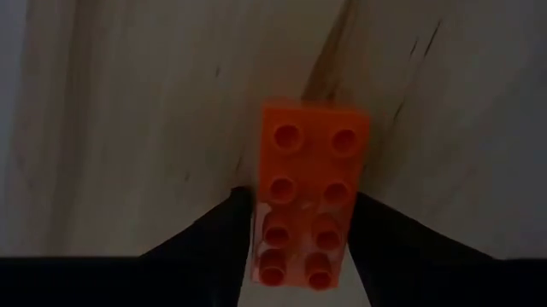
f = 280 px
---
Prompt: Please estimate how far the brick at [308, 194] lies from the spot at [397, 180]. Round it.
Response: 4 centimetres.

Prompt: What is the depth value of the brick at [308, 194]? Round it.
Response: 9 centimetres.

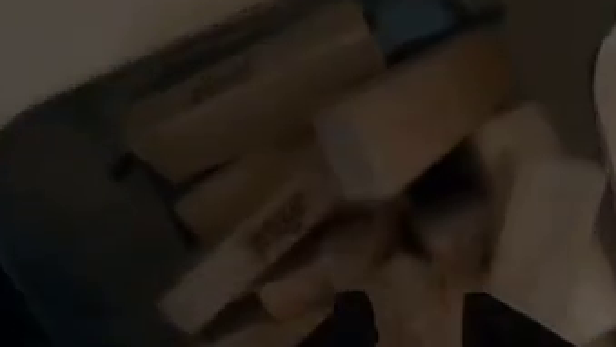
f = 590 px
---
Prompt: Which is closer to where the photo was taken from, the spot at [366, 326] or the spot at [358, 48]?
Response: The spot at [366, 326].

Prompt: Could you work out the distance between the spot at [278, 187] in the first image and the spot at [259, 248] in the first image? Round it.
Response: 2 centimetres.

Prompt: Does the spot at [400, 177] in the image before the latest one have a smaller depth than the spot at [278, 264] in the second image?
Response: Yes.

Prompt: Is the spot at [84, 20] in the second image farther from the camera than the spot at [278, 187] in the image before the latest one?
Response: Yes.

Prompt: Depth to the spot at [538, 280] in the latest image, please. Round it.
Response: 15 centimetres.

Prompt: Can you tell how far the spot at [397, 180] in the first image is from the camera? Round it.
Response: 10 centimetres.

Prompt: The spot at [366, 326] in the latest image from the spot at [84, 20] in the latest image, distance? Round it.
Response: 15 centimetres.

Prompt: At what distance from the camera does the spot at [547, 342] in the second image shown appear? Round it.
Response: 8 centimetres.

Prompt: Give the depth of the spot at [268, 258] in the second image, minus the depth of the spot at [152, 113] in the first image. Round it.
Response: 6 centimetres.

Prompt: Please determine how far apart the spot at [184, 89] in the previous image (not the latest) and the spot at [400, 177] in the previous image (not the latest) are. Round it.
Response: 9 centimetres.

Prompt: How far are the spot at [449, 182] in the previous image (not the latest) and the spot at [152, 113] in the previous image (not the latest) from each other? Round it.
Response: 11 centimetres.

